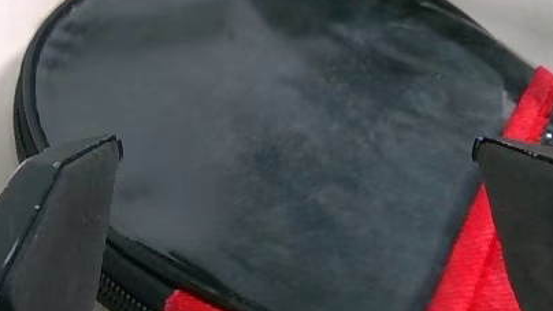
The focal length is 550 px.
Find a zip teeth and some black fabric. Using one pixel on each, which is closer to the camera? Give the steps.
Zip teeth: at (126, 307), depth ≈ 13.2 cm
Black fabric: at (297, 108), depth ≈ 17.7 cm
Compare the depths: 13.2 < 17.7
Closer to the camera: zip teeth
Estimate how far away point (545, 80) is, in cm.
20.5
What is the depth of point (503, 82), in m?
0.207
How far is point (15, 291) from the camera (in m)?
0.060
